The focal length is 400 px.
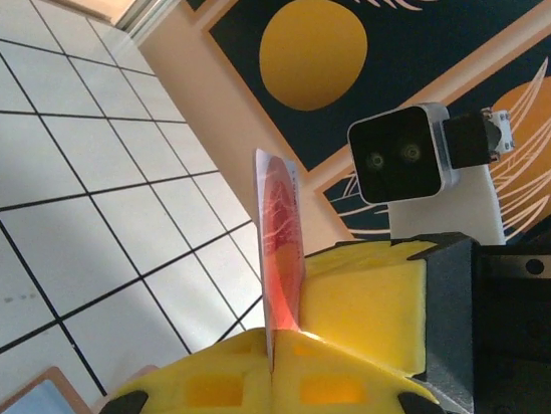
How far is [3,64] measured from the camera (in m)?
0.394

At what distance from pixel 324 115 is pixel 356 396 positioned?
622 mm

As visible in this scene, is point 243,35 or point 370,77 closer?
point 370,77

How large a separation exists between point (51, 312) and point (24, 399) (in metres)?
0.066

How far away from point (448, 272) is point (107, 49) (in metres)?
0.614

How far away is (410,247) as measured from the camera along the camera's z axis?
14.5 cm

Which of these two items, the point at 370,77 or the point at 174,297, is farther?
the point at 370,77

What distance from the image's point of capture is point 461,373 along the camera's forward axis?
0.132 metres

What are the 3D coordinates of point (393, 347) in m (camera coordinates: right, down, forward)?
(0.034, 0.040, 0.115)

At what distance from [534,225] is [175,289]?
1.682 feet

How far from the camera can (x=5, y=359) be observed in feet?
0.816

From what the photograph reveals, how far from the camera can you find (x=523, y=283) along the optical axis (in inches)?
6.02

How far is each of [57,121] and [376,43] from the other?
1.541 ft

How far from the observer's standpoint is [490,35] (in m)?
0.567

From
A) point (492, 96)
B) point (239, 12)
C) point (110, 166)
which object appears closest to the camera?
point (110, 166)

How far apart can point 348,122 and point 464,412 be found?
1.838ft

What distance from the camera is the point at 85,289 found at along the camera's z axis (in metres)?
0.326

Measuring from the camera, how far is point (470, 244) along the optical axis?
14.6 centimetres

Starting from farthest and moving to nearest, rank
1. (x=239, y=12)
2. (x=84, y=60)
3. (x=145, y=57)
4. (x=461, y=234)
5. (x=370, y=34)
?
(x=145, y=57) > (x=239, y=12) > (x=370, y=34) > (x=84, y=60) > (x=461, y=234)

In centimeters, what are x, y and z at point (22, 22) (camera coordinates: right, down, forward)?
(-30.3, -22.1, 45.8)

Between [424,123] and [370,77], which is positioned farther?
[370,77]

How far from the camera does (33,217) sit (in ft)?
1.064

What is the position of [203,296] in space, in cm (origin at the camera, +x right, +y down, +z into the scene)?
(-8.2, 10.1, 44.6)
